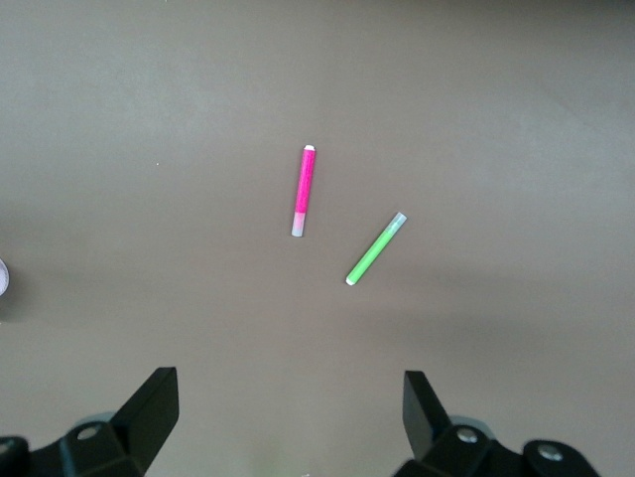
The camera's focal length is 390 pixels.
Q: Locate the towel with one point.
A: I can't spot any towel.
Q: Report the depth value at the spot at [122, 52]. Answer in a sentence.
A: From the lens, the spot at [122, 52] is about 53.0 centimetres away.
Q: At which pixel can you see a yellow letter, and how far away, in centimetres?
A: I can't find the yellow letter in this picture.
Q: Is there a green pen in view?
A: Yes.
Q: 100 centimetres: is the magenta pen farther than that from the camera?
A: No.
